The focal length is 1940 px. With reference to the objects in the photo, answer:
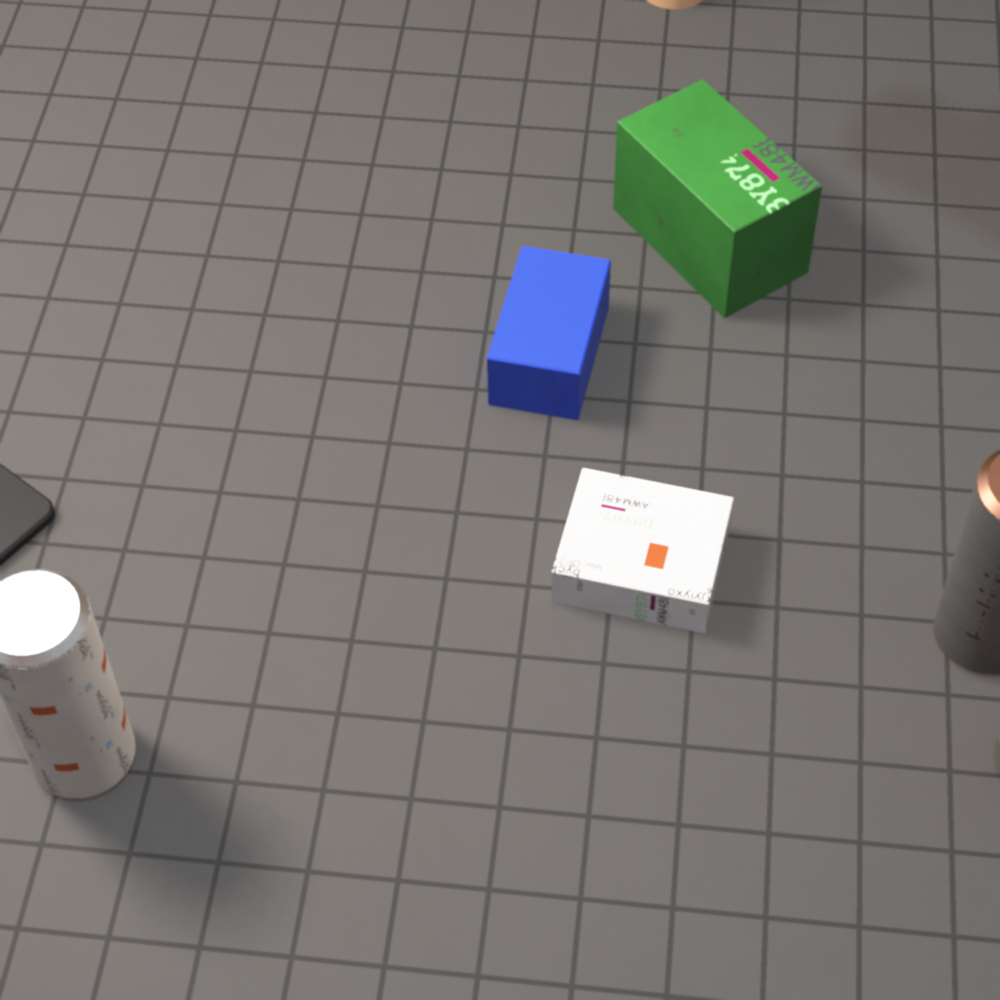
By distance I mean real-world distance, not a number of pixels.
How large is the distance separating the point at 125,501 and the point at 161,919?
255mm

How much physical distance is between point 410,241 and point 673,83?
0.221m

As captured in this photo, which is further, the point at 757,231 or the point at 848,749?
the point at 757,231

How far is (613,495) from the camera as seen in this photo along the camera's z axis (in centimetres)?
104.3

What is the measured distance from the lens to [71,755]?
3.060 ft

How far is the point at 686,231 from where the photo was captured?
1.144 meters

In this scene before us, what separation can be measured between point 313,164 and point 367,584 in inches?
12.91

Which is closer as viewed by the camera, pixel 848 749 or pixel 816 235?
pixel 848 749

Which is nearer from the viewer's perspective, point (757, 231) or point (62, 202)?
point (757, 231)

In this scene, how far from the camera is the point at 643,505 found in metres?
1.039

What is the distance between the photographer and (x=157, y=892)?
941 mm

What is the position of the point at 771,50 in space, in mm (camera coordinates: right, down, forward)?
(182, -301, 1298)

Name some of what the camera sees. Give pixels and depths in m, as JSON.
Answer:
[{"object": "block", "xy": [549, 333], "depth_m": 1.094}]

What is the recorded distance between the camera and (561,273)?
1.122m

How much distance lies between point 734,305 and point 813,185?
0.085m

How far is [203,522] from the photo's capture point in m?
1.073

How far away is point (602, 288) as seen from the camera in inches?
43.90

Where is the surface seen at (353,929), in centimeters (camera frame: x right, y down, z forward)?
(-7.0, 20.6, 92.8)
